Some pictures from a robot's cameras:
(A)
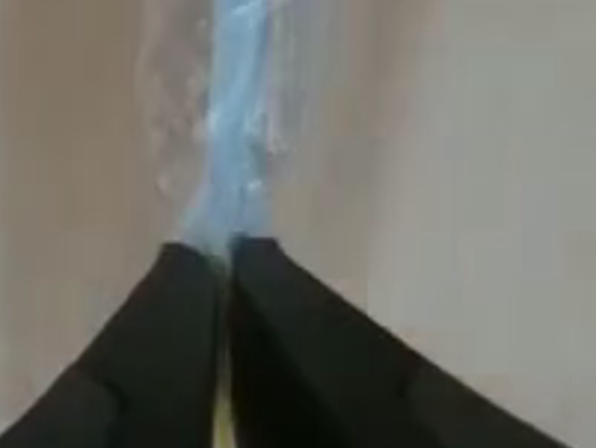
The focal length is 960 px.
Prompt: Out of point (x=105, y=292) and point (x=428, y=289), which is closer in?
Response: point (x=105, y=292)

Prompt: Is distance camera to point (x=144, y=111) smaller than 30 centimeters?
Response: yep

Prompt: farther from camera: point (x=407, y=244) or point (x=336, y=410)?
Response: point (x=407, y=244)

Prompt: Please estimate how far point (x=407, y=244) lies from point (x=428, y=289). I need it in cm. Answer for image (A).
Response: approximately 1.4 centimeters

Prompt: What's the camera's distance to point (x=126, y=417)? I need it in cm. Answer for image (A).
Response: approximately 6.7 centimeters

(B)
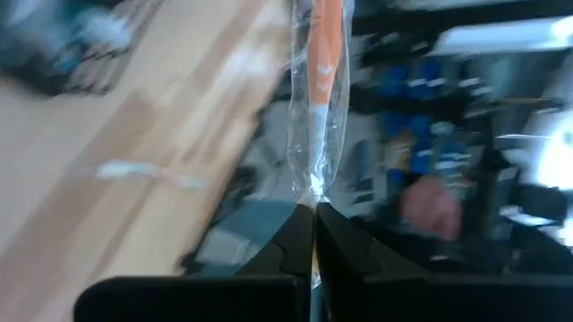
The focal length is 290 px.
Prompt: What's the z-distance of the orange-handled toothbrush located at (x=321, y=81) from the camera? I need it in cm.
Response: approximately 10.0 centimeters

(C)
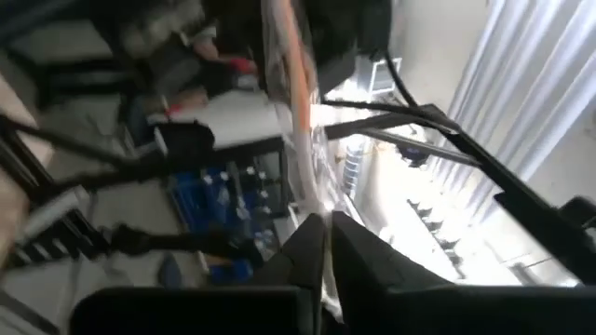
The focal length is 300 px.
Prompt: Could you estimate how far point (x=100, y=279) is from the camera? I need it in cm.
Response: approximately 244.6 centimeters

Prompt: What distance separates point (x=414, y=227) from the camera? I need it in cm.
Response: approximately 315.1 centimeters

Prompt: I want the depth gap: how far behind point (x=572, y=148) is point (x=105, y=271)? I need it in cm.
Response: approximately 81.2 centimeters

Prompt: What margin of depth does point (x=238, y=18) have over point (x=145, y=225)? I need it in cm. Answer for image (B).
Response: approximately 11.7 centimeters

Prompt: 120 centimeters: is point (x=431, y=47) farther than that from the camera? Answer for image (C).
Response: yep

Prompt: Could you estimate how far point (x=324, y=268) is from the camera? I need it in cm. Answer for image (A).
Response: approximately 24.5 centimeters

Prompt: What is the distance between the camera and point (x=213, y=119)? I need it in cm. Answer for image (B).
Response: approximately 47.0 centimeters

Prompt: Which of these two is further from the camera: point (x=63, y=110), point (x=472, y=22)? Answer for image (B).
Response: point (x=472, y=22)

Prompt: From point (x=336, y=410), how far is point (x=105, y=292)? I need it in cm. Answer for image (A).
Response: approximately 15.6 centimeters

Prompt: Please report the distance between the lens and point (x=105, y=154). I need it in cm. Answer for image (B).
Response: approximately 32.0 centimeters

